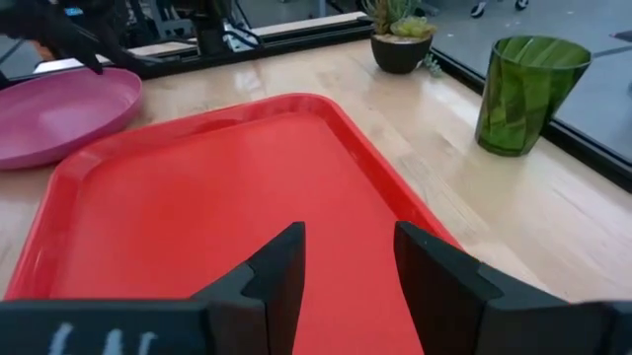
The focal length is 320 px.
Q1. If a hand at the photo's centre reaches for the red tray seen at (170, 198), does it go right or left?
A1. Left.

Q2. Would the red tray seen at (170, 198) be cut away before the middle if you cropped the photo bit by bit from its left side?
A2. Yes.

